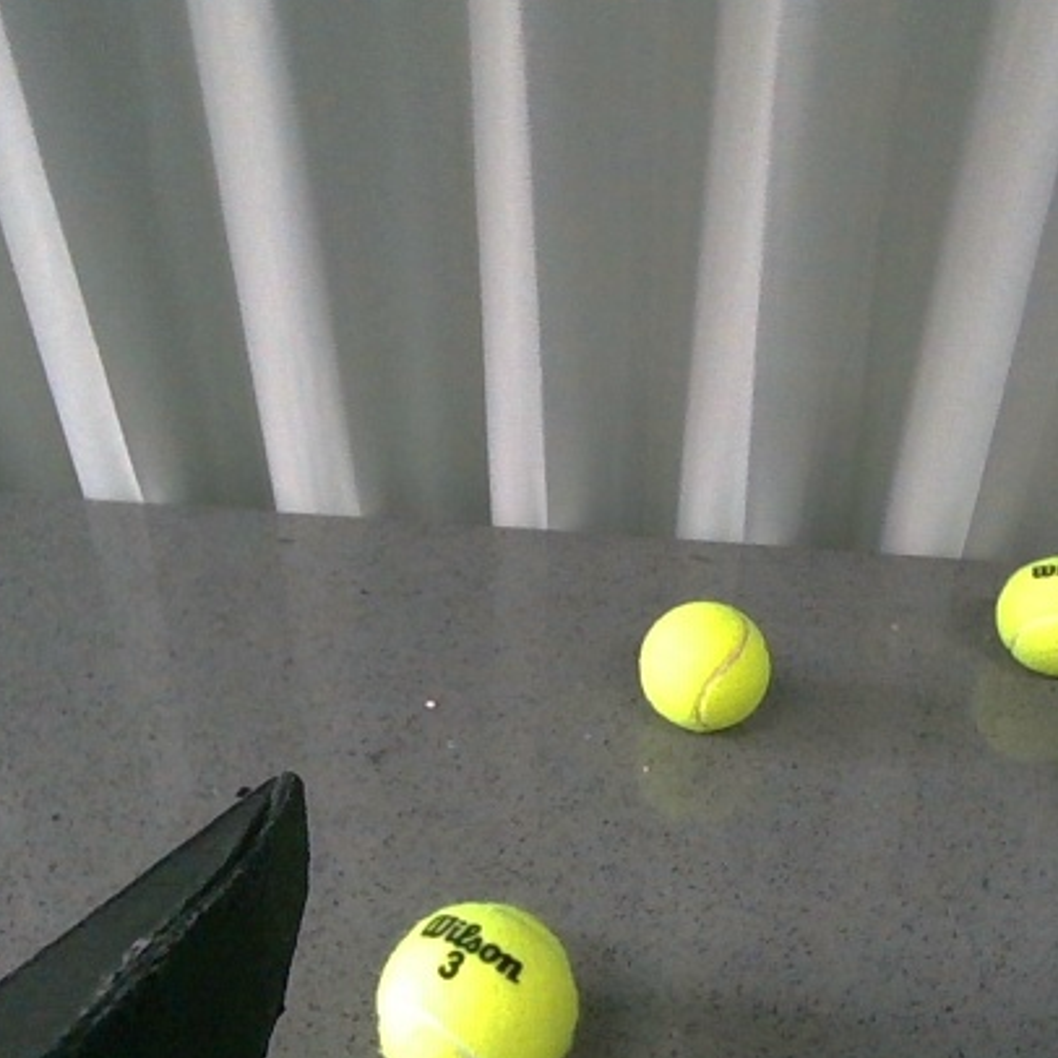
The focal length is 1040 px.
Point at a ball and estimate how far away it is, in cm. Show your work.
Position in the image: (475, 1009)
Edges: (376, 1008), (579, 1008)
Apparent size = 579 - 376 = 203 px
Actual size ≈ 6.7 cm
Distance = focal length · actual size / apparent size = 1040 · 6.7 / 203 = 34.3 cm
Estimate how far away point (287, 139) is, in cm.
59.9
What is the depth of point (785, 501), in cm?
71.5
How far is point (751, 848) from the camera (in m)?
0.472
